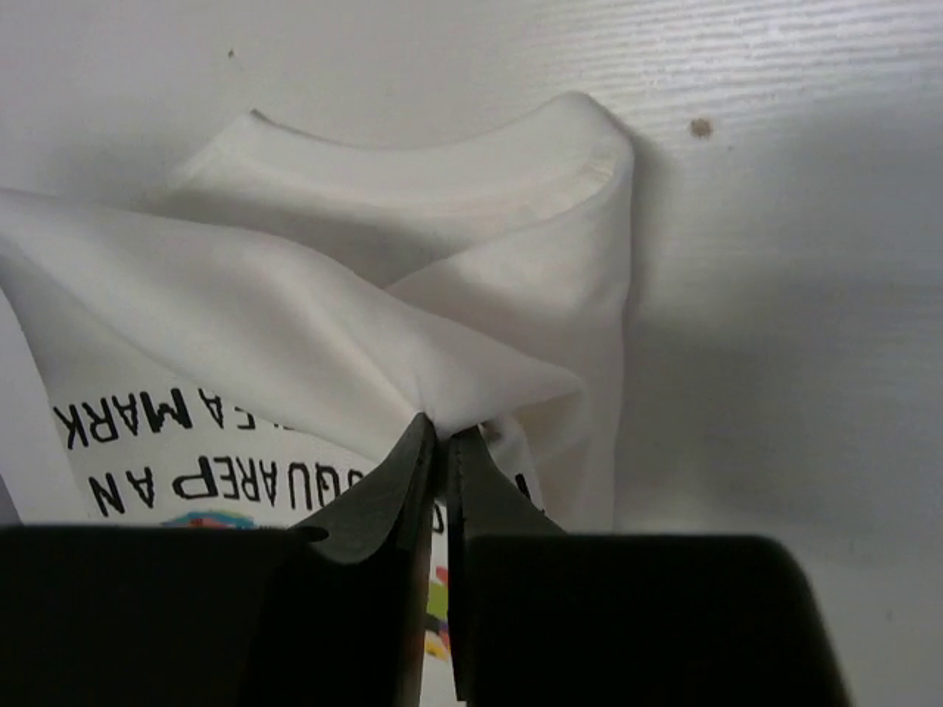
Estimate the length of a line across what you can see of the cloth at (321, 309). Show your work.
True size ≈ 22.6 cm
Opposite edges: (13, 307), (621, 312)
Size in pixels = √((621 - 13)² + (312 - 307)²) = 608 px
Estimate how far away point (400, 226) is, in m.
0.24
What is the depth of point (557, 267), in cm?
19.3
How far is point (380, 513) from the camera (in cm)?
8.3
